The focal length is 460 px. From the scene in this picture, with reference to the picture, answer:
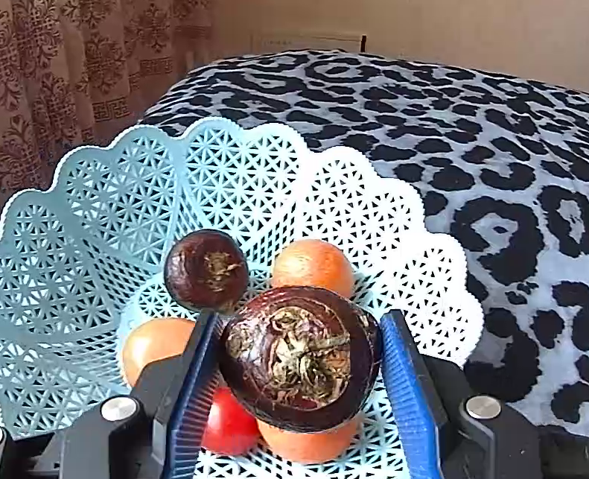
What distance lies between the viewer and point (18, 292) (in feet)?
0.58

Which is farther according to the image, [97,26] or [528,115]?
[97,26]

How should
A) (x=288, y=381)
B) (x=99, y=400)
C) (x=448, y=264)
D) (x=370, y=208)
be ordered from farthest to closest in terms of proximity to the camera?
(x=370, y=208)
(x=448, y=264)
(x=99, y=400)
(x=288, y=381)

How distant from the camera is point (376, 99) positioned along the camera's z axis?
1.419 ft

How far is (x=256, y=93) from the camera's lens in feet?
1.37

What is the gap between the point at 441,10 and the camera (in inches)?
56.63

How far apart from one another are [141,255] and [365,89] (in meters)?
0.30

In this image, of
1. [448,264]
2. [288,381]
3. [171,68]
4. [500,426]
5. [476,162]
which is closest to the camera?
[500,426]

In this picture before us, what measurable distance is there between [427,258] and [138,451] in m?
0.18

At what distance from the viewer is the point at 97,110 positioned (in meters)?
0.93

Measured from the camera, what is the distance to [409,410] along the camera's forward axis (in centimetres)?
8.6

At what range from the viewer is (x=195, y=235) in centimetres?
22.2

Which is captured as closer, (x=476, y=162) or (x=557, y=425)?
(x=557, y=425)

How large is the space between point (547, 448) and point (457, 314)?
0.402 ft

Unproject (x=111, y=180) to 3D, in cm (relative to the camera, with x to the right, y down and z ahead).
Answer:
(-10.0, -3.1, 23.5)

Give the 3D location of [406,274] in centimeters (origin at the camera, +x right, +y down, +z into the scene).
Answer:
(5.6, 1.8, 22.5)

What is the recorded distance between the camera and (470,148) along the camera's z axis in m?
0.37

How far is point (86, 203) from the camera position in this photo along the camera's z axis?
0.23m

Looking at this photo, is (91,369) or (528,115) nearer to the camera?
(91,369)

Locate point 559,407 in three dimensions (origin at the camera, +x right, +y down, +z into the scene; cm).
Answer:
(13.2, 8.7, 19.3)

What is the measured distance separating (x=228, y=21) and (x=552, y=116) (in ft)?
4.64

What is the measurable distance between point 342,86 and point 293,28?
1.27m

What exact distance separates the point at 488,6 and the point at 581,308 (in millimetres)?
1546
